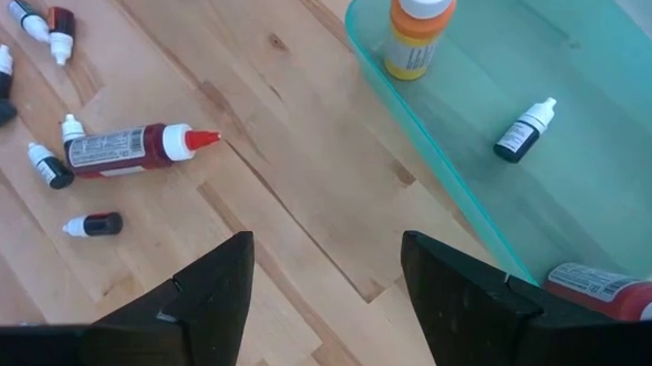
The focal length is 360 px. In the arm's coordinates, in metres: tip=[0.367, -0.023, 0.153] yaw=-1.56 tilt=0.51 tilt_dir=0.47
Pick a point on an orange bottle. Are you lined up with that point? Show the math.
Orange bottle: pixel (415, 32)
Going straight down, the gripper lands at: (368, 235)
Error right in the picture ≈ 0.031 m
Error up in the picture ≈ 0.115 m
Picture right, in the arm's axes = (cos(yaw), sin(yaw)) = (cos(-1.56), sin(-1.56)) = (0.011, -1.000)
Picture up, in the arm's axes = (-sin(yaw), cos(yaw)) = (1.000, 0.011)
Move = error right · picture right + error up · picture up = 0.031 · (0.011, -1.000) + 0.115 · (1.000, 0.011) = (0.115, -0.030) m
Goal = tip + move = (0.367, -0.023) + (0.115, -0.030) = (0.482, -0.053) m
Length of the move = √(0.115² + (-0.030)²) = 0.119 m
Lined up (within 0.02 m)? 0.119 ≥ 0.02, so no
